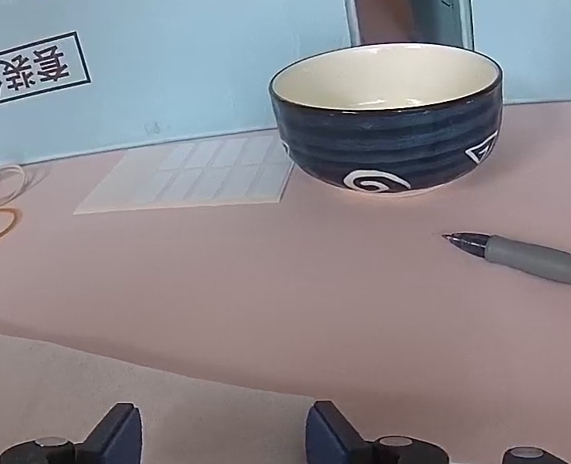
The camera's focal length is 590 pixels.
Measure the surface at (x=463, y=58) to the surface at (x=554, y=14), straight line. Report lengths in centimeters.
Around 9.2 centimeters.
Give the depth of the surface at (x=528, y=265) relative to the camera. Report lengths in centimeters.
Around 21.5 centimeters.
I'm wondering how far the surface at (x=466, y=440) is from the surface at (x=258, y=400). Report lengths in centimeters.
Around 6.6 centimeters.
depth of the surface at (x=466, y=440)
Report lengths in centimeters.
Around 15.8 centimeters.
